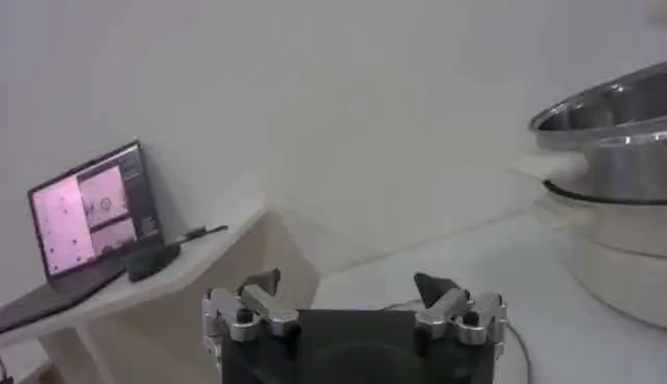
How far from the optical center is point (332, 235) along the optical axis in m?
0.771

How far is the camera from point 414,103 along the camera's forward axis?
0.690 m

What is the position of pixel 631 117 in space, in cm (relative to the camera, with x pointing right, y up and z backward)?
(39.4, 10.5, -45.3)

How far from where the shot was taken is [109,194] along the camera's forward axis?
79.8 cm

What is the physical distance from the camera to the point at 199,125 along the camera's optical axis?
2.505ft

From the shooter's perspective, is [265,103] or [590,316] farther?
[265,103]

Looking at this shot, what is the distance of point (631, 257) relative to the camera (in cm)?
32.7

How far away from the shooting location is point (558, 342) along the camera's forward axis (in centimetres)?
38.0

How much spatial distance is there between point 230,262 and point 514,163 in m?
0.648

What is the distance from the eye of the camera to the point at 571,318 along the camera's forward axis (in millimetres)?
402

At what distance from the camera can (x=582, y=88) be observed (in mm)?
643

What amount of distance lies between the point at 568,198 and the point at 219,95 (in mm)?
665

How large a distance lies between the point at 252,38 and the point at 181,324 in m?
0.707

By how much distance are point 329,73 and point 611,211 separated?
53.6 centimetres

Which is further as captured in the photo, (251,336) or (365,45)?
(365,45)

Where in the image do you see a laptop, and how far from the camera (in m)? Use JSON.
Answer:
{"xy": [90, 215], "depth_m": 0.809}

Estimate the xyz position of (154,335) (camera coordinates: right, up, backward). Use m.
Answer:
(-0.469, -0.362, -0.892)

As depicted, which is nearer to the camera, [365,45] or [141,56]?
[365,45]
